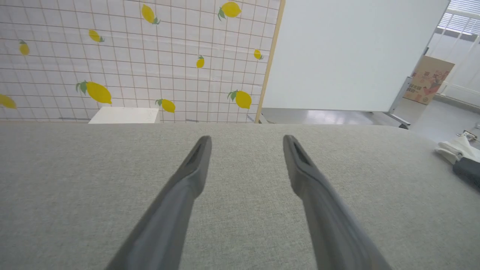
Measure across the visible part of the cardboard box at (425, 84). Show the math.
True span: about 46.7 cm
Opposite edges: (416, 101), (439, 59)
Span in pixels = sqrt((439 - 416)^2 + (101 - 59)^2) = 48 px
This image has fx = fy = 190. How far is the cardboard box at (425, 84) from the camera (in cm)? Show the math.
Distance from the camera = focal length * true span / span in pixels = 190 * 46.7 / 48 = 184.9 cm
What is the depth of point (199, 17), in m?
0.663
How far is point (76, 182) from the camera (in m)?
0.200
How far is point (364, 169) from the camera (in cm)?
29.2
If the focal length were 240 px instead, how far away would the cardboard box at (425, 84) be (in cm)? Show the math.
Distance from the camera = focal length * true span / span in pixels = 240 * 46.7 / 48 = 233.5 cm
